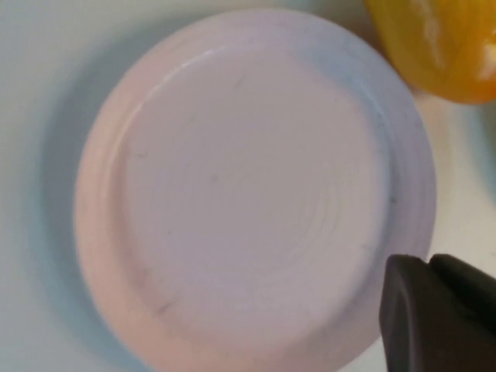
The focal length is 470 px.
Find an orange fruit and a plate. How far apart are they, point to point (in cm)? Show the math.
Orange fruit: at (439, 42), depth ≈ 22.2 cm
Plate: at (256, 176), depth ≈ 25.4 cm
Gap across the image ≈ 10.5 cm
Depth gap = 25.4 - 22.2 = 3.2 cm
Total distance = sqrt(gap across the image^2 + depth gap^2) = sqrt(10.5^2 + 3.2^2) = 11.0 cm
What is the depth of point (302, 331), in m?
0.25
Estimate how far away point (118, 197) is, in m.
0.24
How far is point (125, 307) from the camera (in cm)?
23.5
